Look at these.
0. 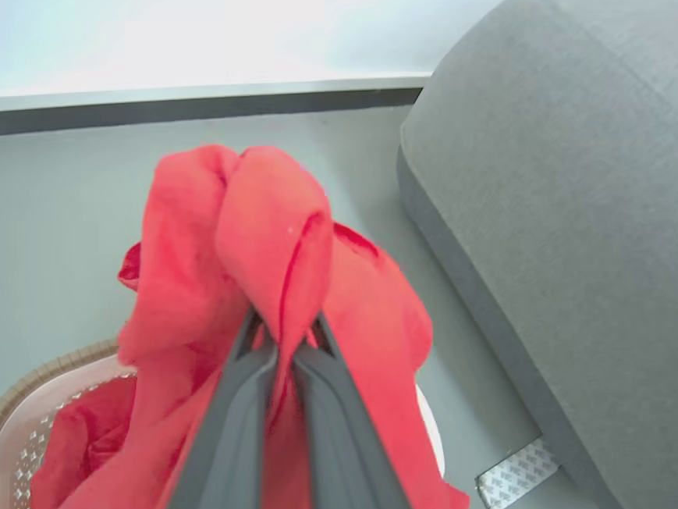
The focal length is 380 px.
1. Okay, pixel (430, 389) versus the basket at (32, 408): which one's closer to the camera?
The basket at (32, 408)
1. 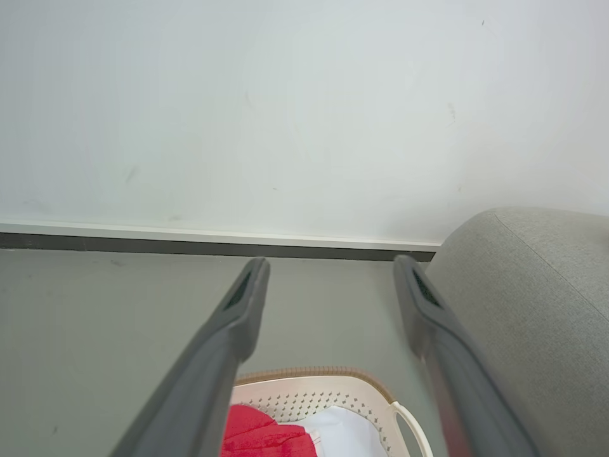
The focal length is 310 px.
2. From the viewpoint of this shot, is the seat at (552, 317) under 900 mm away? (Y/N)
Y
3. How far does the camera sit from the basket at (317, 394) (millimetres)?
Roughly 434 mm
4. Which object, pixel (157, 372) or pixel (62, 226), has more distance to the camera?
Pixel (62, 226)
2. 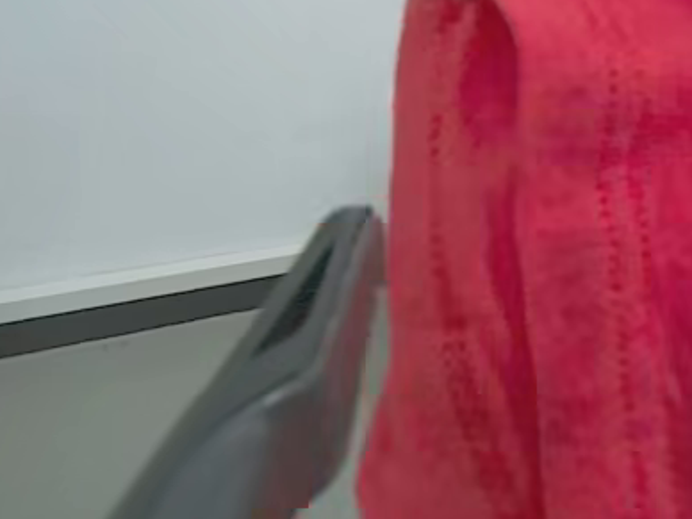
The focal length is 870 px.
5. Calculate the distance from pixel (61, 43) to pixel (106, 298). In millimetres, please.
Roughly 241 mm
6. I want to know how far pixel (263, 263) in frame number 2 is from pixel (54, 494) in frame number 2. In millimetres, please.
Roughly 252 mm
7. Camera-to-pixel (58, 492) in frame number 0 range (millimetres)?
Roughly 204 mm
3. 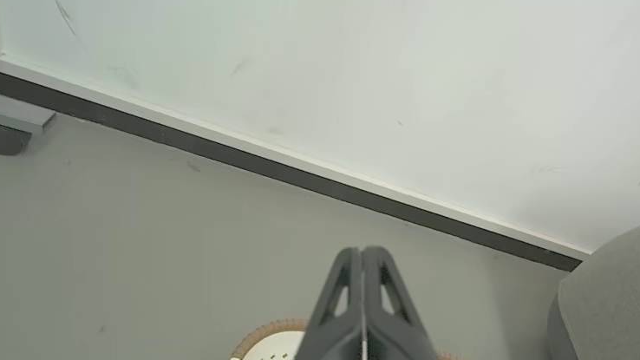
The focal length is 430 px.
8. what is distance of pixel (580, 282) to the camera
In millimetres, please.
Roughly 609 mm
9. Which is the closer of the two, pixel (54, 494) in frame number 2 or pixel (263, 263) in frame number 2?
Pixel (54, 494) in frame number 2
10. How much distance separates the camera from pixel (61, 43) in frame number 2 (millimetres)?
Roughly 666 mm
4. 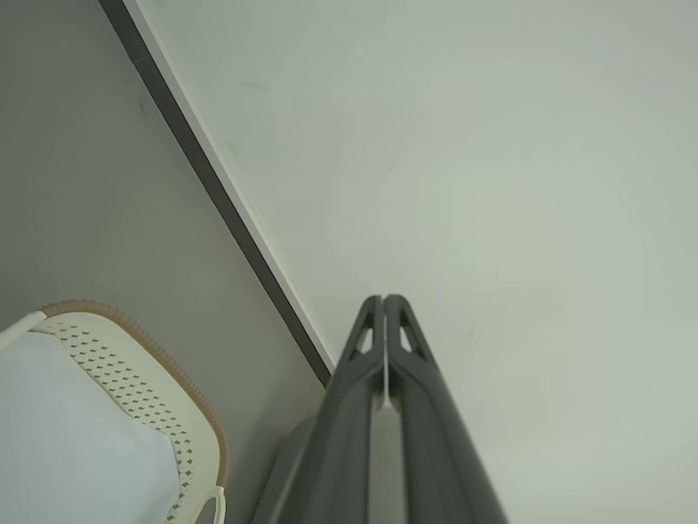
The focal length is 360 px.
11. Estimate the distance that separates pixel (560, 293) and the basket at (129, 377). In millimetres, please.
Roughly 757 mm
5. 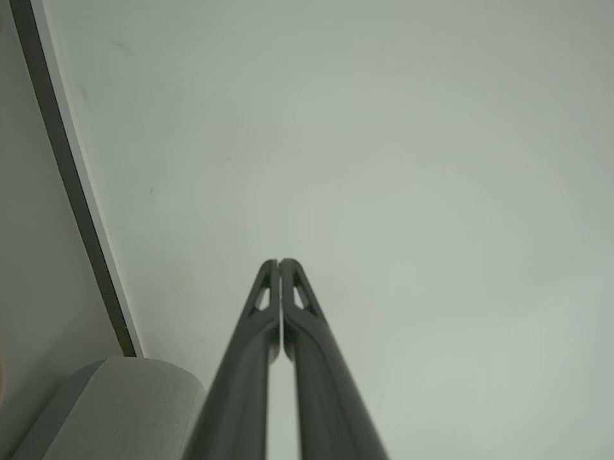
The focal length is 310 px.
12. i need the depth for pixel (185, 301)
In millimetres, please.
Roughly 815 mm
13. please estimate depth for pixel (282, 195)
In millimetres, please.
Roughly 692 mm
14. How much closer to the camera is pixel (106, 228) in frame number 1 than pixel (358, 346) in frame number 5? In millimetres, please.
248 mm
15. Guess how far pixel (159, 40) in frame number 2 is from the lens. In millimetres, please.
Roughly 690 mm
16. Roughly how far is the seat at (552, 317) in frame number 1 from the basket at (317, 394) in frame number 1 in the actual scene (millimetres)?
Roughly 347 mm
